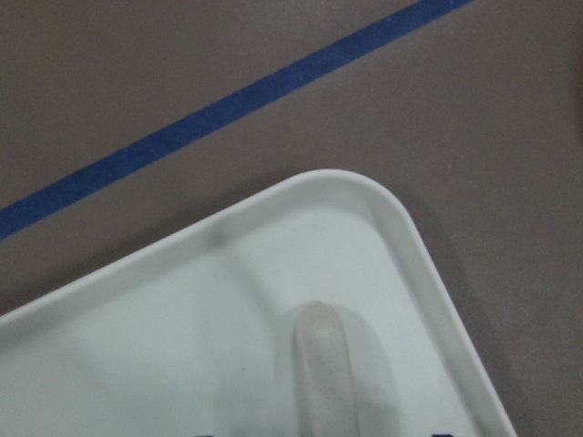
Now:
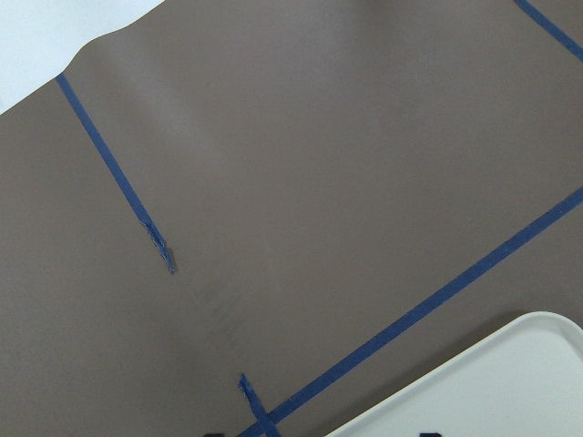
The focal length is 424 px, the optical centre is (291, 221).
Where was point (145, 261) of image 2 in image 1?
out of view
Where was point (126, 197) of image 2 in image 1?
out of view
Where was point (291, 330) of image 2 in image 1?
out of view
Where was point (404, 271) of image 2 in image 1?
[125, 70]
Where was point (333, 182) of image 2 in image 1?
out of view
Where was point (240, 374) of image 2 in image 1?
out of view
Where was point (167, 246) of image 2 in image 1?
out of view
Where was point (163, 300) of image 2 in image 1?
out of view
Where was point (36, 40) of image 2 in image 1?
out of view
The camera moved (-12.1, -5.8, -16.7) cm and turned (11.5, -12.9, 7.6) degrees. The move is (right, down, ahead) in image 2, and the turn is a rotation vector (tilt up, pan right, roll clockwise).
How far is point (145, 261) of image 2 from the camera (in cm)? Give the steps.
Match in image 1: out of view, so can't triangulate
Estimated depth ≈ 38.1 cm
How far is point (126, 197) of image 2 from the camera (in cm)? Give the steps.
Match in image 1: out of view, so can't triangulate
Estimated depth ≈ 39.9 cm
